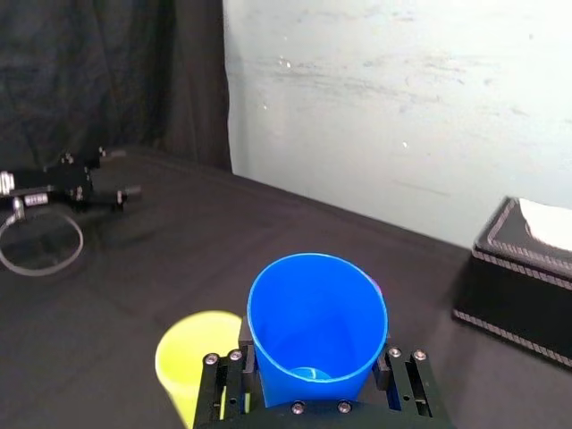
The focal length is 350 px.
the surface at (x=529, y=257) observed depth - 29.3 centimetres
the surface at (x=500, y=29) observed depth - 56.0 centimetres
the blue cup near (x=317, y=326) observed depth - 18.6 centimetres
the surface at (x=185, y=407) observed depth - 21.7 centimetres
the surface at (x=342, y=139) observed depth - 83.0 centimetres
